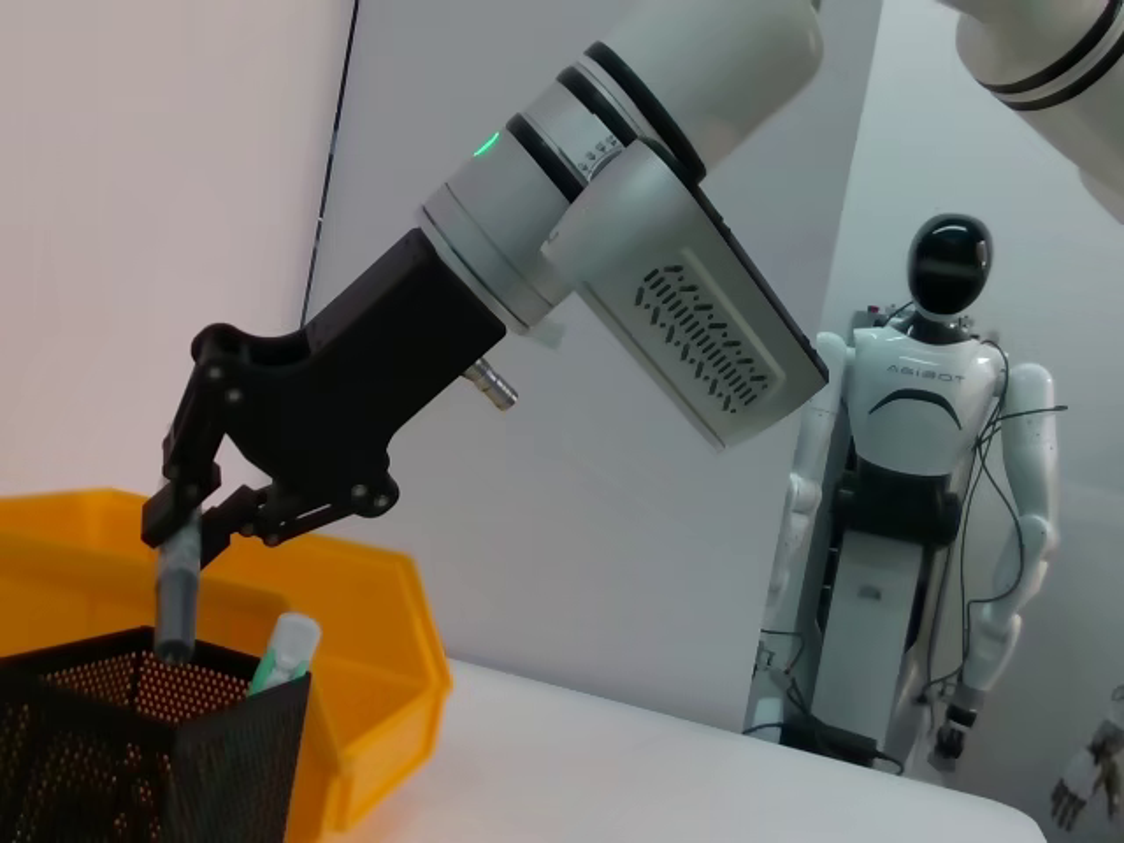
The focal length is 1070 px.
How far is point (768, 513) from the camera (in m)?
0.79
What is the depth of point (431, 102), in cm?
84.0
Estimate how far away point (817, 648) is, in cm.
254.5
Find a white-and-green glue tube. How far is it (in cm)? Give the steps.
Pixel: (283, 655)
Edges: (274, 688), (305, 615)
Span in the image = √((305 − 274)² + (688 − 615)²) = 79 px
True span ≈ 2.5 cm
Depth = focal length × true span / span in the image = 1070 × 2.5 / 79 = 33.9 cm
